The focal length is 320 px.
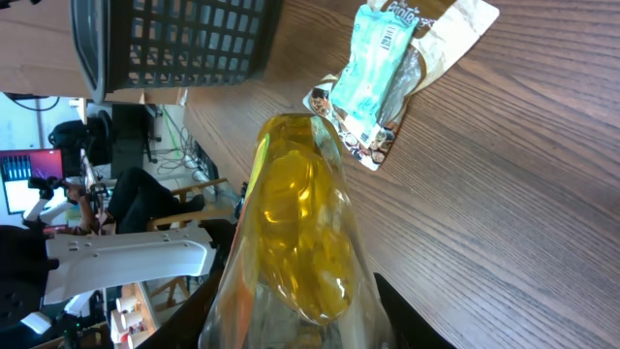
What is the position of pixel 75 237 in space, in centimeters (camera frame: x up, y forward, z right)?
(-7.6, 36.4, -27.2)

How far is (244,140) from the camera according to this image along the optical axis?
27.24 inches

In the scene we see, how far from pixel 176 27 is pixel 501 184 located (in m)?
0.471

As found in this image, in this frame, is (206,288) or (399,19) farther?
(399,19)

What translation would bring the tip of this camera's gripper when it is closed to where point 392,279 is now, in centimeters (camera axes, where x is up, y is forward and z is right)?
(-11.2, 33.6, 11.8)

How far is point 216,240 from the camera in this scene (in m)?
0.482

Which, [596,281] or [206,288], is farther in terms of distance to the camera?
[596,281]

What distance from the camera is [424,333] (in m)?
0.060

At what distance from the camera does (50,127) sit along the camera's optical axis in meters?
3.498

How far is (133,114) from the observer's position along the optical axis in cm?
350.0

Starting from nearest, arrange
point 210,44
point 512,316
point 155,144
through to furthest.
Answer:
point 512,316
point 210,44
point 155,144

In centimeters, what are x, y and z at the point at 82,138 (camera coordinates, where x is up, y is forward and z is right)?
(37.6, 337.4, -243.2)

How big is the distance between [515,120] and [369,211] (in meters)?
0.215

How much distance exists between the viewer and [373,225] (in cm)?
44.9

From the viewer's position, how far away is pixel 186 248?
0.452m

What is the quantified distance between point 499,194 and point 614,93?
0.122 meters

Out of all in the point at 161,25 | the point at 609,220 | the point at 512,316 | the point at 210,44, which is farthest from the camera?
the point at 210,44

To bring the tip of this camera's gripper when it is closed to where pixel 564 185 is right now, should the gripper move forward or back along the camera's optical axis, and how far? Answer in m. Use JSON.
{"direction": "forward", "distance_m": 0.186}

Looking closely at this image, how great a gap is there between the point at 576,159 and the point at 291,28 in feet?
1.464

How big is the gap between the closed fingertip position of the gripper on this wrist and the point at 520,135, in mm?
303

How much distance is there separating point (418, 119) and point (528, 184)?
137 millimetres

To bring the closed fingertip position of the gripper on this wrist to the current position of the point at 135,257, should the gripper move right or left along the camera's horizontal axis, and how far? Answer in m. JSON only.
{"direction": "left", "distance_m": 0.224}

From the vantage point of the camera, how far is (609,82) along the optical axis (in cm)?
25.4

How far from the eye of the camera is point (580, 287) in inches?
10.98

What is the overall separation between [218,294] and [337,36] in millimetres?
457

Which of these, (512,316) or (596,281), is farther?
(512,316)

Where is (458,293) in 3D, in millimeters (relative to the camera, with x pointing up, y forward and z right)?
(-140, 363, 176)
